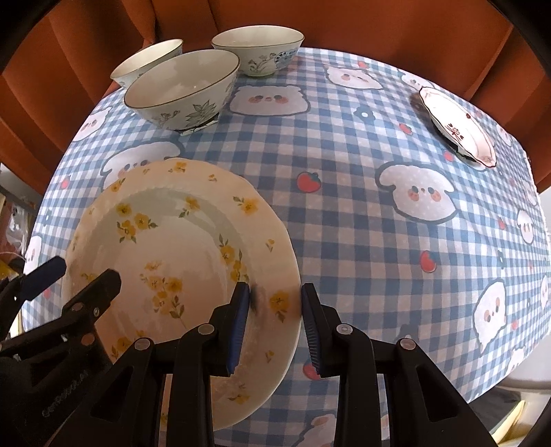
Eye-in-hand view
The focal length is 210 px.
How long would a straight line from point (433, 145) to the round table at (379, 241) be? Give it in cm. Digits only.
Answer: 19.4
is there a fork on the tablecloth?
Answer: No, there's no fork in view on the tablecloth.
Is point (409, 281) at less than 30 centimeters from the camera? Answer yes or no.
Answer: Yes.
So how far away from us is point (314, 389) in this picture? Give it in cm. Digits only.
Answer: 13.5
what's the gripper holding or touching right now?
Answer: The large floral plate's rim.
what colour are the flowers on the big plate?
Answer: The flowers on the big plate are yellow.
Checking: how far is the round table at (379, 241) from my camera right now? Give it in cm. Digits only.
Answer: 17.4
